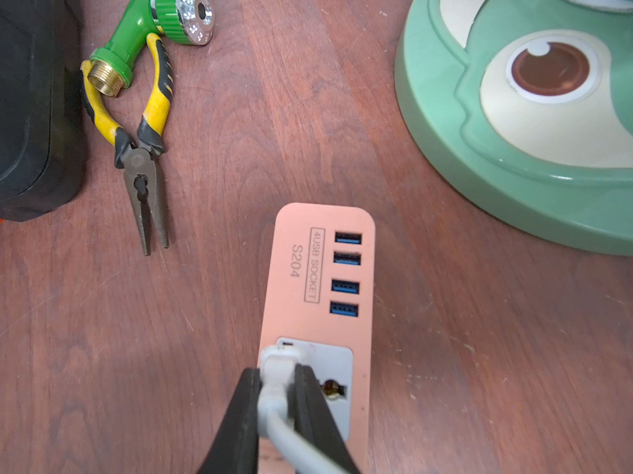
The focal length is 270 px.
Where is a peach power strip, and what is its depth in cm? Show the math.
Location: (319, 298)
Opposite edges: (261, 336), (371, 339)
Apparent size = √((371 - 261)² + (339 - 336)²) = 110 px
Physical size ≈ 4.5 cm
Distance from the camera = focal length × physical size / apparent size = 270 × 4.5 / 110 = 11.0 cm
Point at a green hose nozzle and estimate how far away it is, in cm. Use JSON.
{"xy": [177, 18], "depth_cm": 19.7}
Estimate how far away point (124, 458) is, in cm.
14.9
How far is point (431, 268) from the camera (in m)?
0.154
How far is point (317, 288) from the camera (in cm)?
11.4
